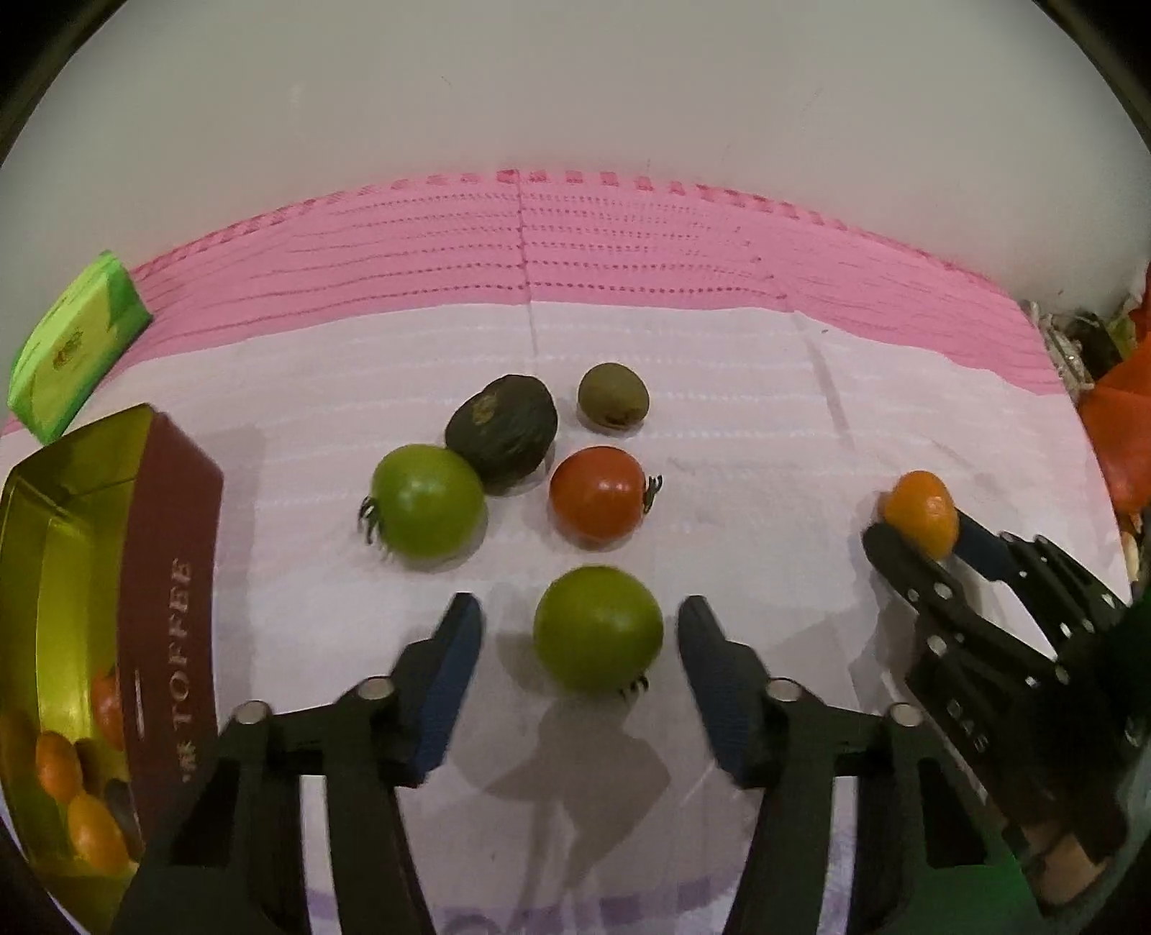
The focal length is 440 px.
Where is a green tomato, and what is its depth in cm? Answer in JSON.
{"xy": [597, 621], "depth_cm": 11.0}
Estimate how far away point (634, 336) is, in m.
0.196
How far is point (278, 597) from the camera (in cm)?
13.0
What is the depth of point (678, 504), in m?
0.160
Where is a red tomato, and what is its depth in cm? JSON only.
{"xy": [601, 491], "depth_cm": 13.4}
